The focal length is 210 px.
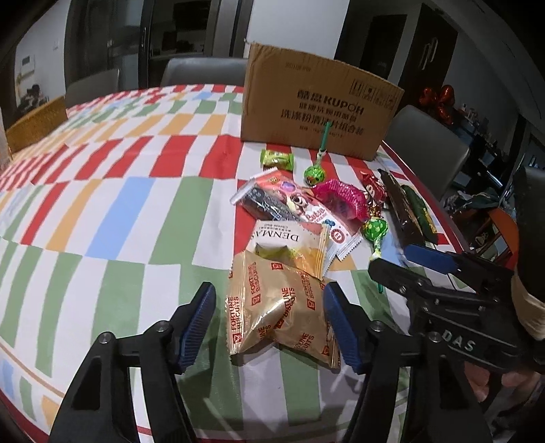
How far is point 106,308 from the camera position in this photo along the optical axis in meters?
0.110

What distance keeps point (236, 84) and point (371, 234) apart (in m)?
0.754

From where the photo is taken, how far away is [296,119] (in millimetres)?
262

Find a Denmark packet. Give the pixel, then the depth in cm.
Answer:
[290,242], 13.7 cm

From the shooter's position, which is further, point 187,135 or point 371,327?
point 187,135

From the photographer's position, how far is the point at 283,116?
25.8cm

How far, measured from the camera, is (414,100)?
1.704 m

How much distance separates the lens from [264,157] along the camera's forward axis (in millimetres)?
249

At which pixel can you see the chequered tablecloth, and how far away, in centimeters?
(119, 204), 17.2 centimeters

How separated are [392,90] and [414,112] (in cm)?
61.8

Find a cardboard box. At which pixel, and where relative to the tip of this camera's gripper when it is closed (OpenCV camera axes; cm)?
[320, 102], offset (7.0, -21.1, 11.1)

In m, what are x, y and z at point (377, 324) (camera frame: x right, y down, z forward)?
(0.044, 0.038, 0.072)

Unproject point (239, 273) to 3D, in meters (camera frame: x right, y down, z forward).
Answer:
(-0.018, 0.025, 0.126)

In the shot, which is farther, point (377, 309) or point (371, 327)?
point (377, 309)

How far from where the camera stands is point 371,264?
142mm

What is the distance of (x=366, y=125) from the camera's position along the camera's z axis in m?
0.268

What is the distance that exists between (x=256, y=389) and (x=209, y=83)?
2.832 feet

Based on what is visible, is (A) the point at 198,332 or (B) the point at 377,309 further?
(B) the point at 377,309

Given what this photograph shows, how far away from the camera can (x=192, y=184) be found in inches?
8.19

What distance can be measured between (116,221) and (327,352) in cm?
20.3
